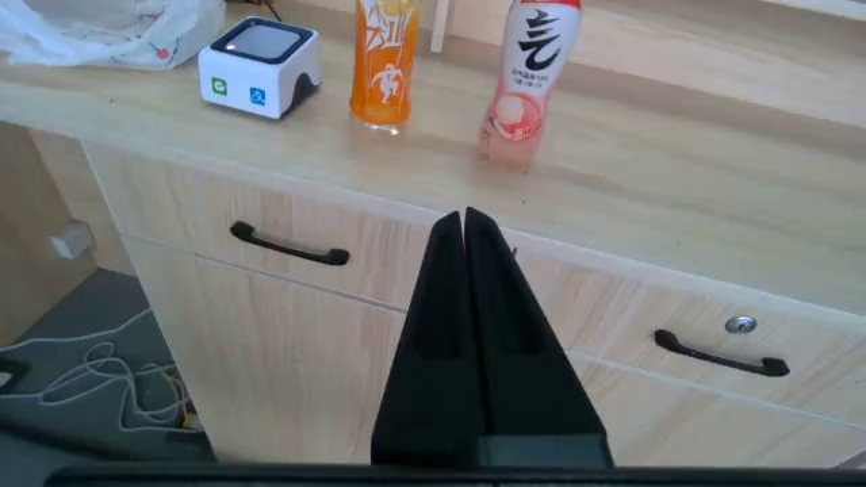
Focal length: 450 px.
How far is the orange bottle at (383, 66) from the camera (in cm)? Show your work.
Physical size ≈ 5.9 cm
Opposite edges: (354, 64), (412, 68)
Size in pixels = √((412 − 354)² + (68 − 64)²) = 58 px
Depth = focal length × physical size / size in pixels = 450 × 5.9 / 58 = 45.8 cm
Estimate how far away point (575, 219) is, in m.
0.449
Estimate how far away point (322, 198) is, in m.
0.421
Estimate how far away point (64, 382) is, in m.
1.236
